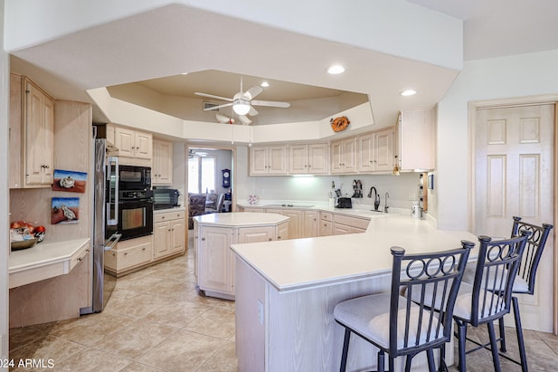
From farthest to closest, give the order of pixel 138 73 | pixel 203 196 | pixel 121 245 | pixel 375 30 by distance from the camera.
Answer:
1. pixel 203 196
2. pixel 121 245
3. pixel 138 73
4. pixel 375 30

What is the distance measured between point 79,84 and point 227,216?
2088mm

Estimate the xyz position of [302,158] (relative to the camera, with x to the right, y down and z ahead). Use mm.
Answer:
(462, -534, 5243)

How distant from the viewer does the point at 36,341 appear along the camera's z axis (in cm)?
230

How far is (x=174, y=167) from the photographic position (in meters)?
5.22

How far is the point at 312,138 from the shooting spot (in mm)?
4843

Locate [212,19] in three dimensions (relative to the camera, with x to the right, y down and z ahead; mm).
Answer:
(-343, -853, 1370)

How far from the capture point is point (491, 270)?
2010mm

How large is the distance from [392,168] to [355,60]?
216cm

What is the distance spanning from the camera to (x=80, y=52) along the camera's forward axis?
174 cm

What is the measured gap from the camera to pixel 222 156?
407 inches

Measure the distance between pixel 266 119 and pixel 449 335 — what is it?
5131mm

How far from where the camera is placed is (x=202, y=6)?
1288mm

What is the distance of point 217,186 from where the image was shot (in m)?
10.2

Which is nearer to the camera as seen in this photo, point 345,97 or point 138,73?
point 138,73

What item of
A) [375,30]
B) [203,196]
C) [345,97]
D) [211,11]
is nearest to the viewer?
[211,11]

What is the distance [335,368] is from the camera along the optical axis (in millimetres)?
1584

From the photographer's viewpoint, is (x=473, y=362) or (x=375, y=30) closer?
(x=375, y=30)

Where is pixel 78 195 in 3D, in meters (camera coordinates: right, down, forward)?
(-2.04, 0.10, 2.70)

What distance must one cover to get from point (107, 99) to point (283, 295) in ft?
10.6

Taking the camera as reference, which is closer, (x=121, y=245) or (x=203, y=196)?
(x=121, y=245)

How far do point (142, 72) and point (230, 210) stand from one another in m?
6.48

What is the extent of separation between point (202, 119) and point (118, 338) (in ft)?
13.8
